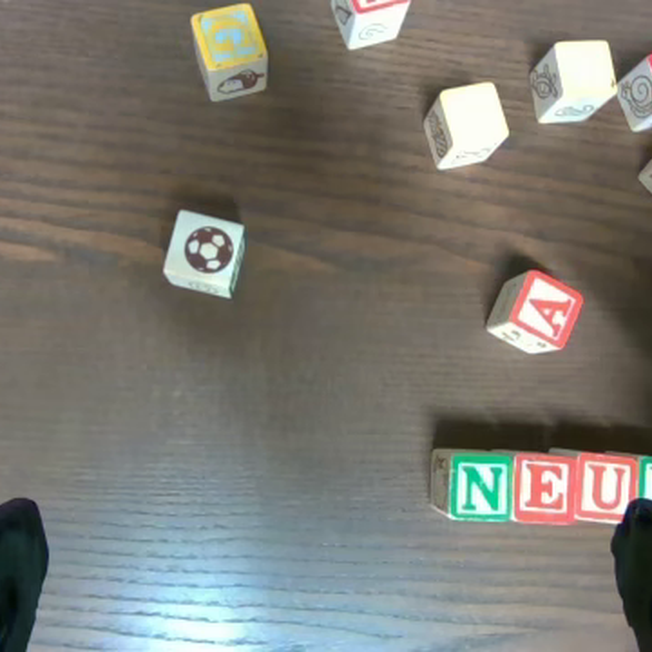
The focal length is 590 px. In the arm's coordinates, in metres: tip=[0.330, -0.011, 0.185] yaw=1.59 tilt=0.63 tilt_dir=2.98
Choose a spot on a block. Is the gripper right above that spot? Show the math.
Block: pixel (225, 28)
Going straight down, the gripper lands at: (268, 460)
Gap right in the image ≈ -0.028 m
Gap up in the image ≈ 0.202 m
Image right, in the arm's axes = (cos(yaw), sin(yaw)) = (cos(1.59), sin(1.59)) = (-0.019, 1.000)
Image up, in the arm's axes = (-sin(yaw), cos(yaw)) = (-1.000, -0.019)
Move = gap right · image right + gap up · image up = -0.028 · (-0.019, 1.000) + 0.202 · (-1.000, -0.019) = (-0.201, -0.032) m
Goal = tip + move = (0.330, -0.011) + (-0.201, -0.032) = (0.129, -0.043) m
Length of the move = √((-0.201)² + (-0.032)²) = 0.204 m
Lined up (within 0.02 m)? 0.204 ≥ 0.02, so no
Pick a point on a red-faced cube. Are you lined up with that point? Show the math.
Red-faced cube: pixel (531, 323)
Going straight down, the gripper lands at: (268, 460)
Gap right in the image ≈ 0.120 m
Gap up in the image ≈ 0.066 m
Image right, in the arm's axes = (cos(yaw), sin(yaw)) = (cos(1.59), sin(1.59)) = (-0.019, 1.000)
Image up, in the arm's axes = (-sin(yaw), cos(yaw)) = (-1.000, -0.019)
Move = gap right · image right + gap up · image up = 0.120 · (-0.019, 1.000) + 0.066 · (-1.000, -0.019) = (-0.068, 0.119) m
Goal = tip + move = (0.330, -0.011) + (-0.068, 0.119) = (0.262, 0.108) m
Length of the move = √((-0.068)² + 0.119²) = 0.137 m
Lined up (within 0.02 m)? 0.137 ≥ 0.02, so no
